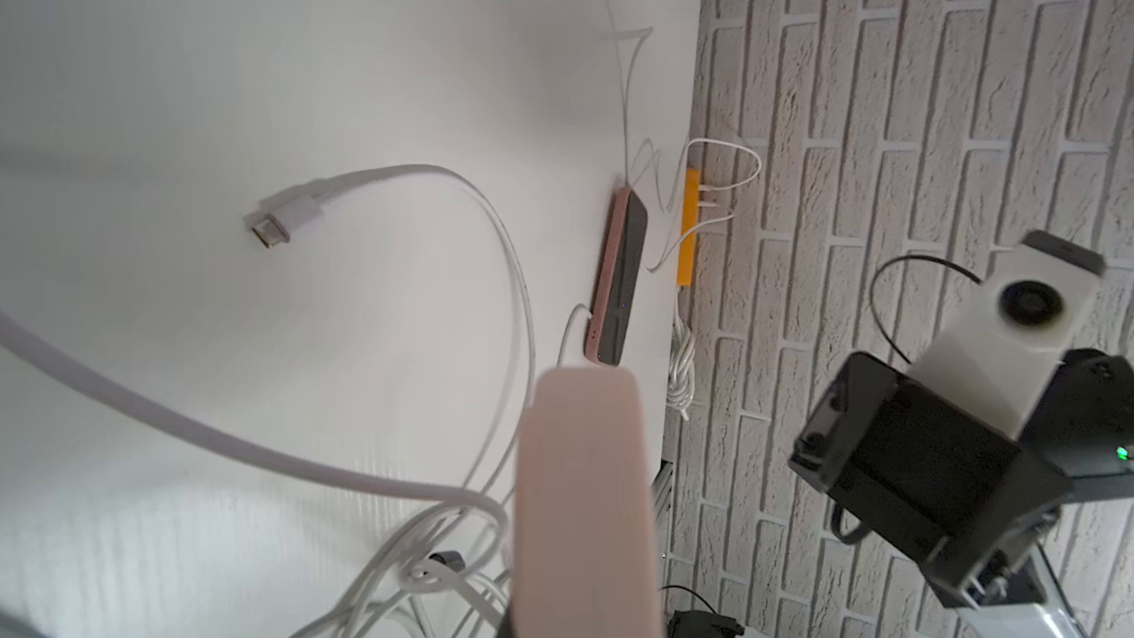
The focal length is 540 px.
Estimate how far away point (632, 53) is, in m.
0.481
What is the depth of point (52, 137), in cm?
13.2
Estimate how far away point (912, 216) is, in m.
0.674
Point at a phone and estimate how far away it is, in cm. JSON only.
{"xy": [626, 219], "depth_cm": 47.6}
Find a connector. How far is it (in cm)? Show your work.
Pixel: (296, 212)
Edge pixels: (260, 240), (314, 200)
Apparent size = sqrt((314 - 260)^2 + (240 - 200)^2) = 67 px
Physical size: about 2.3 cm
Distance = focal length * physical size / apparent size = 540 * 2.3 / 67 = 18.5 cm
